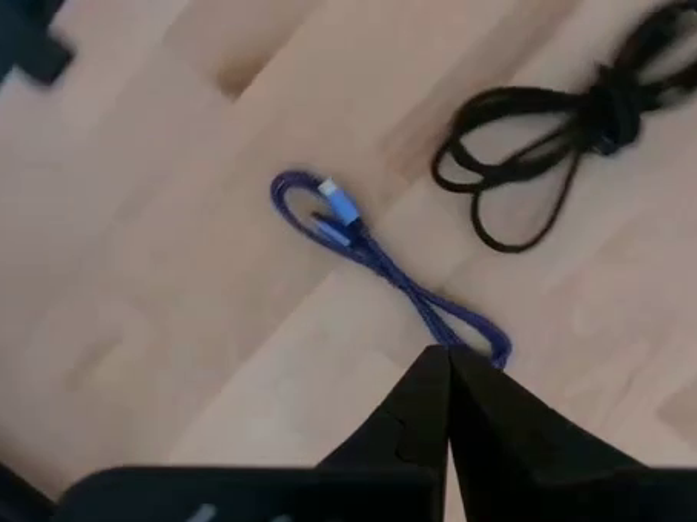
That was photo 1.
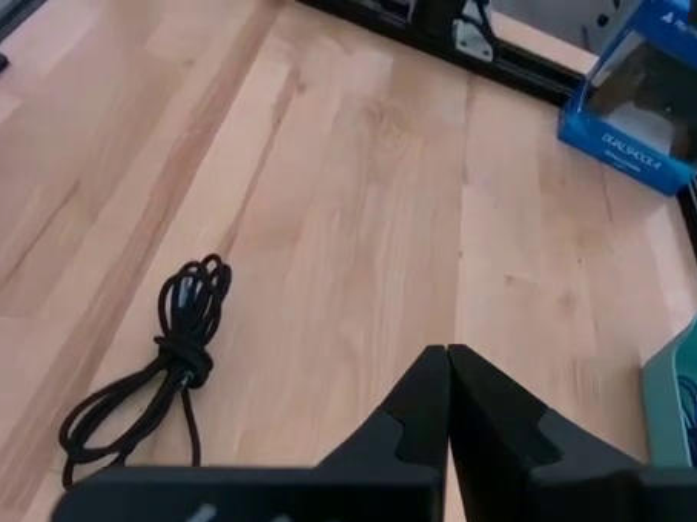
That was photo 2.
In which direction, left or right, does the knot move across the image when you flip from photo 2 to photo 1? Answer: right
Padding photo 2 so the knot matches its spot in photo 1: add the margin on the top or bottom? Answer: bottom
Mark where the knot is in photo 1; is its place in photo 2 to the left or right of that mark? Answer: left
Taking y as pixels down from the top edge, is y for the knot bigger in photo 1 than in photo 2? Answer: no
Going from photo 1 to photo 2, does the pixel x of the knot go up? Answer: no
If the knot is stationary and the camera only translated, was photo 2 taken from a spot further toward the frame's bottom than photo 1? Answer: no
